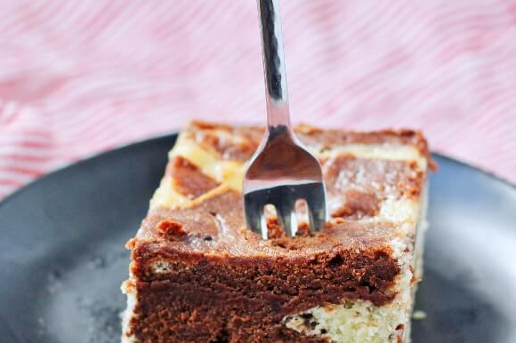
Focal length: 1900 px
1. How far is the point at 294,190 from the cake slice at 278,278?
roughly 1.0 in
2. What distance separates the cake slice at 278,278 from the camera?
roughly 18.3 in
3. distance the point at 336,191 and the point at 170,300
roughly 2.1 in
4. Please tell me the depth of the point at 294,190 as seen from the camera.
roughly 18.8 in
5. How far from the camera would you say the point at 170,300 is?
roughly 18.6 in
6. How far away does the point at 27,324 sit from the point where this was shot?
roughly 19.4 in
